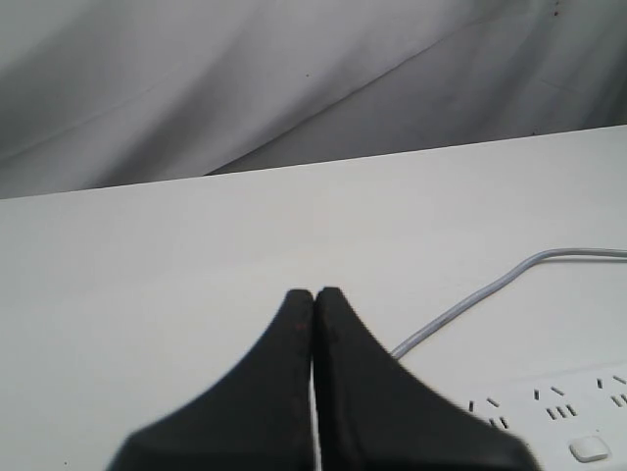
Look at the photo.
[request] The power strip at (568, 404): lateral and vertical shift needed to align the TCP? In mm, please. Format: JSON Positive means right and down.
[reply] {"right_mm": 145, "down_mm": 128}
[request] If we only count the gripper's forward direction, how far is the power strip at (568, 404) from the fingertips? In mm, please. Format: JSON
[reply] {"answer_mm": 121}
